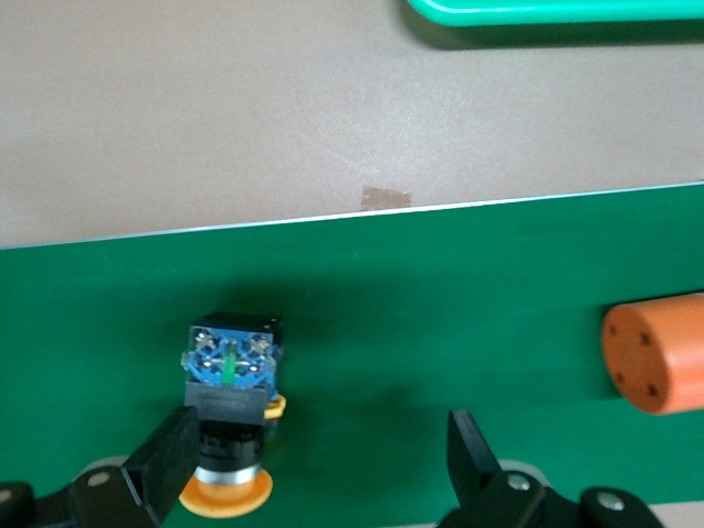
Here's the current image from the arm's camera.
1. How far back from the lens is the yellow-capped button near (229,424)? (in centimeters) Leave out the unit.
16.2
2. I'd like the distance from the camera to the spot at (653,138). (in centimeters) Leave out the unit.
24.9
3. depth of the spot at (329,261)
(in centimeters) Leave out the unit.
18.6
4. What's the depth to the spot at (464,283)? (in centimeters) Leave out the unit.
18.7
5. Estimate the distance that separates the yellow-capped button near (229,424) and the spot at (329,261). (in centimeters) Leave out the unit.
7.6
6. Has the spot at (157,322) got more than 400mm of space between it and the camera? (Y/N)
N
